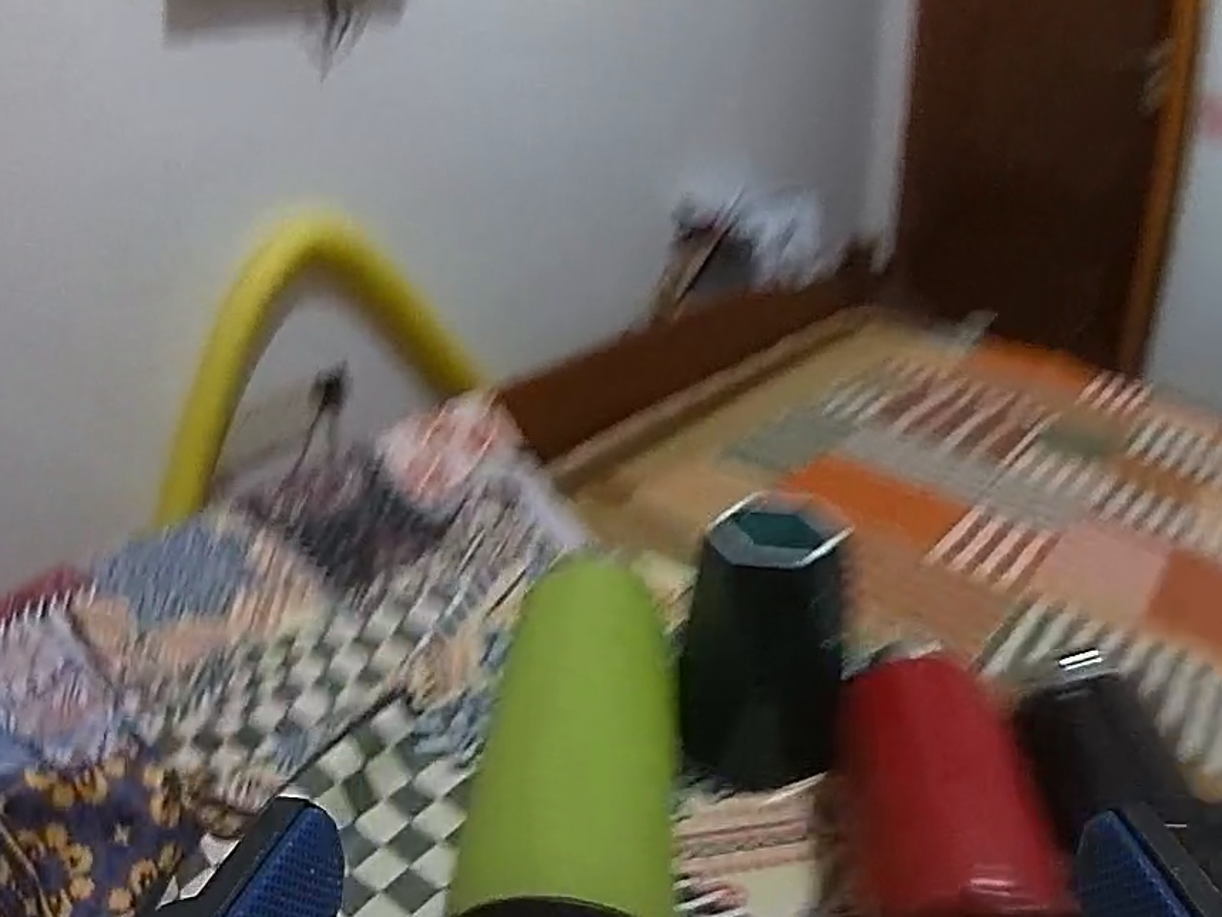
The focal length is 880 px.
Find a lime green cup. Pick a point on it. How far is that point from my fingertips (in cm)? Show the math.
Where the fingertips would meet: at (713, 812), depth: about 12.9 cm
Lime green cup: at (568, 808), depth: about 22.3 cm
Ahead = object depth - fingertip depth = 22.3 - 12.9 = 9.4 cm
Right of the fingertips: about -3.7 cm
Down from the fingertips: about 2.6 cm
Total distance = sqrt(ahead^2 + right^2 + down^2) = sqrt(9.4^2 + (-3.7)^2 + 2.6^2) = 10.4 cm
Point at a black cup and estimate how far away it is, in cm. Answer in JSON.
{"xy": [1103, 743], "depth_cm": 25.9}
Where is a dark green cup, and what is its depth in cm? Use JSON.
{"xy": [768, 658], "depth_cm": 30.1}
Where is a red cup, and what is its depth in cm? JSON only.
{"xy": [946, 836], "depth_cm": 22.9}
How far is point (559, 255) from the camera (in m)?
1.66
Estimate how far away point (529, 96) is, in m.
1.42
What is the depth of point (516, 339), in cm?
165.4
